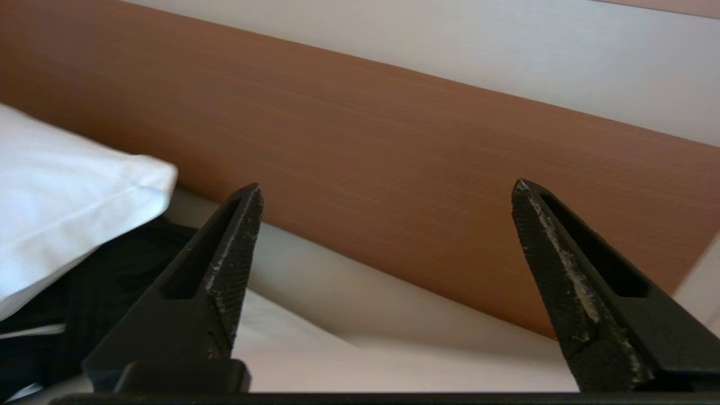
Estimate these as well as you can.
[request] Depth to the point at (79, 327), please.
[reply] 46.4 cm.
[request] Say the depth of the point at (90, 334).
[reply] 46.5 cm.
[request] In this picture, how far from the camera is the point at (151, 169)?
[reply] 47.6 cm.
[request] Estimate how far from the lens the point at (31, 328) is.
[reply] 44.4 cm.
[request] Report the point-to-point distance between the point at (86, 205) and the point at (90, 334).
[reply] 17.8 cm.
